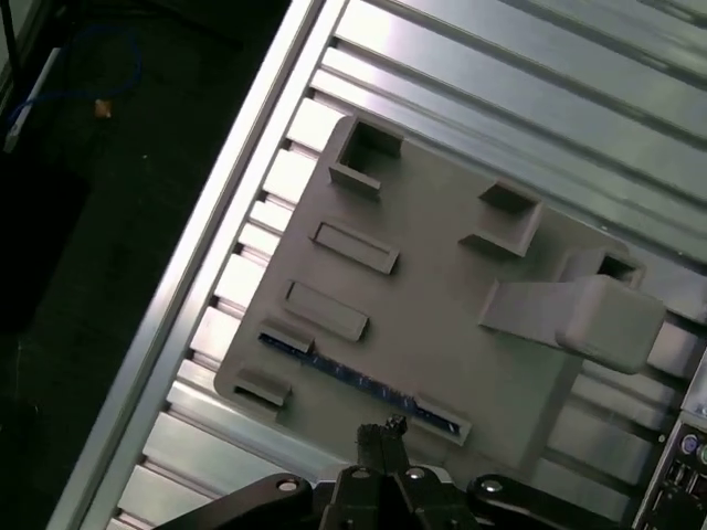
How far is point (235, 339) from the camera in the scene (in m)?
0.293

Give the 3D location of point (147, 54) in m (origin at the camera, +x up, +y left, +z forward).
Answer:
(0.577, 0.545, 1.155)

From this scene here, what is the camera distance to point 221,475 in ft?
0.966

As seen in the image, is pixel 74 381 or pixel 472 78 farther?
pixel 74 381

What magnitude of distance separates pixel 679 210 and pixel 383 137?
21.2 cm

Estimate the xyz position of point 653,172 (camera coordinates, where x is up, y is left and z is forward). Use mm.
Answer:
(68, -208, 299)

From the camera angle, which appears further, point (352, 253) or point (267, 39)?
point (267, 39)

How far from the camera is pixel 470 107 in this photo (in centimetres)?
30.3

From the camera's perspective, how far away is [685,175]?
29.9 cm

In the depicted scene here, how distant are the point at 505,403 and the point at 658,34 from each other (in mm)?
277

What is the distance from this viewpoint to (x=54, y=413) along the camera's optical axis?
1115mm

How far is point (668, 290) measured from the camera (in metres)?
0.296

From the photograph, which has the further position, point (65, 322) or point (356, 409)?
point (65, 322)

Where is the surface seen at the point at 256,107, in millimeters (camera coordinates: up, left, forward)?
(114, 66, 304)

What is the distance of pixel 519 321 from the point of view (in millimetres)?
219

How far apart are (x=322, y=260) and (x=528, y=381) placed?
15.9 cm

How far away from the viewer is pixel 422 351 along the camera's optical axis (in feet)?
0.952

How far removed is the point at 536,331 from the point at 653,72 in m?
0.238

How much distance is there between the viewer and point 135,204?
3.730 feet

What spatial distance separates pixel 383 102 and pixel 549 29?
0.417 feet

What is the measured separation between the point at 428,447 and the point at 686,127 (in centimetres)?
28.2
